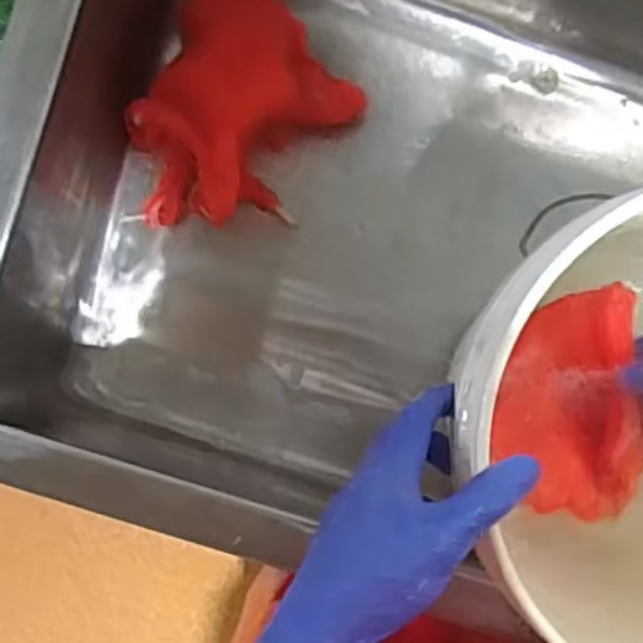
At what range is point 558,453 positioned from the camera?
612 mm

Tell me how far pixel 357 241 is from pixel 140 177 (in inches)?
7.65

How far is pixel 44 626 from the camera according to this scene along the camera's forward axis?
149.4cm

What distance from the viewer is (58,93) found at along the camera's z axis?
0.593m

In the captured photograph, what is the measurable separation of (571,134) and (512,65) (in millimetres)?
82

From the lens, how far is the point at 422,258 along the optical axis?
76.2 cm

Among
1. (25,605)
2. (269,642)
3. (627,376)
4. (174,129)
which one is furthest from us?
(25,605)

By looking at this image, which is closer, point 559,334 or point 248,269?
point 559,334

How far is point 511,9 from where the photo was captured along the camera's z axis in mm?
759

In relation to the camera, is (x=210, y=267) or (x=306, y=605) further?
(x=210, y=267)

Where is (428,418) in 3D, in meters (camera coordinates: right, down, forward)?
(0.059, 0.053, 0.457)

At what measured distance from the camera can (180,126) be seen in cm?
69.9

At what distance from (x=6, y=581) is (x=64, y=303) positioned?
919mm

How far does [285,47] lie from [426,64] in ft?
0.411

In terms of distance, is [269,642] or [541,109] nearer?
[269,642]

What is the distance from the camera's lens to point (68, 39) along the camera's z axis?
59.0cm

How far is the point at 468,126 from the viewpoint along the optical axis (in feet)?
2.491

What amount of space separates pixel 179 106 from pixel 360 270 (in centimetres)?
20.0

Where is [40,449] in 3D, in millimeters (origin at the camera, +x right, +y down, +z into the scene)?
(-192, 88, 588)

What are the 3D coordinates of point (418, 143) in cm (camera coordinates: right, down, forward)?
(8.6, -15.5, 75.4)

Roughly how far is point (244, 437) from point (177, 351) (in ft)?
0.320

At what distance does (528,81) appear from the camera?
764 millimetres

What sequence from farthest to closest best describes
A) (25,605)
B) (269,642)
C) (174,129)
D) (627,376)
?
(25,605)
(174,129)
(627,376)
(269,642)
